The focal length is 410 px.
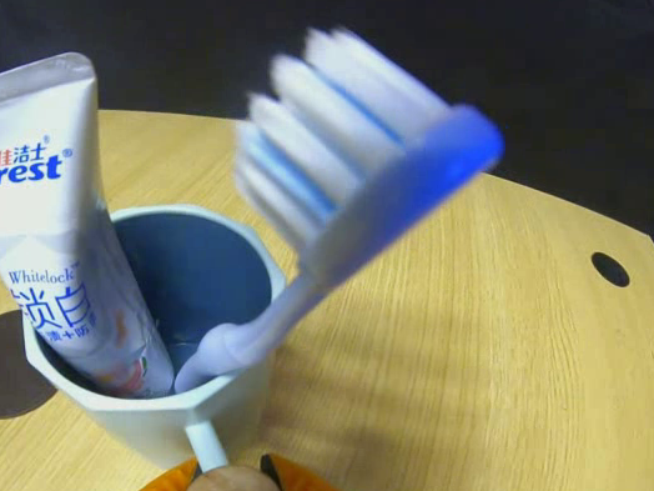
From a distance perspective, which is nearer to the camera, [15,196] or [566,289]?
[15,196]

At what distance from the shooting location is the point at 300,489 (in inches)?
3.83

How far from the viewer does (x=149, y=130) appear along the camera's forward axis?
50.2 centimetres

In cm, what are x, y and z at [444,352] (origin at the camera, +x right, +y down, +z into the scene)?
(8.9, 8.4, 27.2)

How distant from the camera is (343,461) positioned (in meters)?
0.197

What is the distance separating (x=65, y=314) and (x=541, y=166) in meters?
0.550

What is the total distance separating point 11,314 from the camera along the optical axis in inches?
9.16

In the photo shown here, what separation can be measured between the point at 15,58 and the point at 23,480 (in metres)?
0.748

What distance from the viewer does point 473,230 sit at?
16.08 inches

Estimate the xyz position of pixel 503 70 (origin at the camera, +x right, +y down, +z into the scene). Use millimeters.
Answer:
(220, -233, 396)

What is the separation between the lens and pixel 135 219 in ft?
0.453

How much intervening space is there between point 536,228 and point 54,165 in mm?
482

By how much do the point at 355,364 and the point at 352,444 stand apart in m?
0.063

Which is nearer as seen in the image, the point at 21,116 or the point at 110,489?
the point at 21,116

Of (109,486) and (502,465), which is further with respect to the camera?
(502,465)

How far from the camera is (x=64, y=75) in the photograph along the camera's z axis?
6.4 centimetres

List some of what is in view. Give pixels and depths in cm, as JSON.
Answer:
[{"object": "desktop", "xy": [488, 391], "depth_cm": 24.8}]

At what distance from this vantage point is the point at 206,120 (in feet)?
1.786
